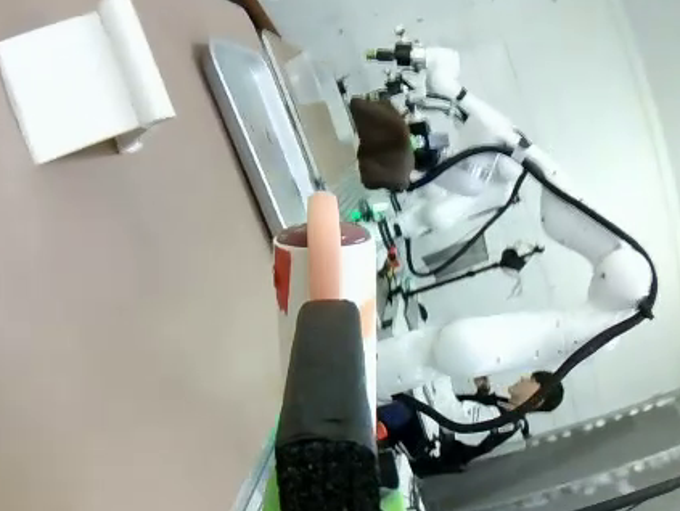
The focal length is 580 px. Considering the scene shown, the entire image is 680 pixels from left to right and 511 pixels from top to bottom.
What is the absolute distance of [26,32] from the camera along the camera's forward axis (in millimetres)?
410

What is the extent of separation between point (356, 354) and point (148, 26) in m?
0.647

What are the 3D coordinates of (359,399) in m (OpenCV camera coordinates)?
(0.004, 0.030, 0.121)

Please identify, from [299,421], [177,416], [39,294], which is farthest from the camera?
[177,416]

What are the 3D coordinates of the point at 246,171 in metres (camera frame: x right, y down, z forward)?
(-0.130, -0.121, 0.814)

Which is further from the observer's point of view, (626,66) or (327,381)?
(626,66)

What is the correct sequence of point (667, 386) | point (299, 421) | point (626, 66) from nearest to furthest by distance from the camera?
point (299, 421) < point (626, 66) < point (667, 386)

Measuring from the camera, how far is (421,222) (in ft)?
7.510

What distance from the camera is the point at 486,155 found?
1.168 m

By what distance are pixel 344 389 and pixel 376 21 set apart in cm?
406.2

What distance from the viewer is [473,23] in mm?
3699

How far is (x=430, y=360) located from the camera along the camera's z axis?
3.570ft

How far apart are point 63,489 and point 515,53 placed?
3958 millimetres

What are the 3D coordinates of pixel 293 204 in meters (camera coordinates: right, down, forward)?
(-0.081, -0.090, 1.023)

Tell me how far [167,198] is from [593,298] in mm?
815

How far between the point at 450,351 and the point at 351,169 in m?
1.982

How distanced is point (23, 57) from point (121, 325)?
0.223 meters

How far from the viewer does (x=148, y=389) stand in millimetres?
434

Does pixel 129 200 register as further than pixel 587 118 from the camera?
No

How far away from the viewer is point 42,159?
38.4 centimetres

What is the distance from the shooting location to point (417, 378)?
1102mm

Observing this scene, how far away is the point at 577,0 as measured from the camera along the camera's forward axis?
11.506 ft
